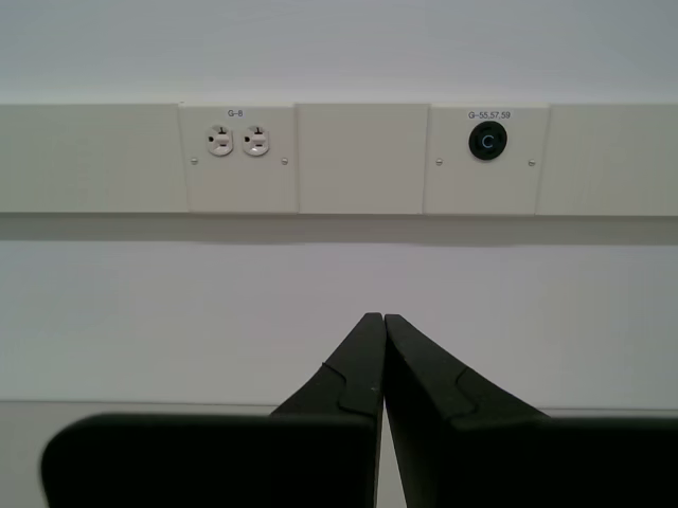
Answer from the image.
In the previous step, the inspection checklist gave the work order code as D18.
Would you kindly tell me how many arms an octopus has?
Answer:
Eight arms.
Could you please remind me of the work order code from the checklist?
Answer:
It was D18.
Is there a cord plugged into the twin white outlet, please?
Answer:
No, nothing is plugged in.
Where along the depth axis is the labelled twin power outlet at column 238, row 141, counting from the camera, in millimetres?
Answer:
430
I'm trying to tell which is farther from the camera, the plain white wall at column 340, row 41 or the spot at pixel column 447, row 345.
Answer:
spot at pixel column 447, row 345
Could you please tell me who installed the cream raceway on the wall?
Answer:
Sorry, the photo can't show that.
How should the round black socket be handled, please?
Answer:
Keep metal and fingers out of it.
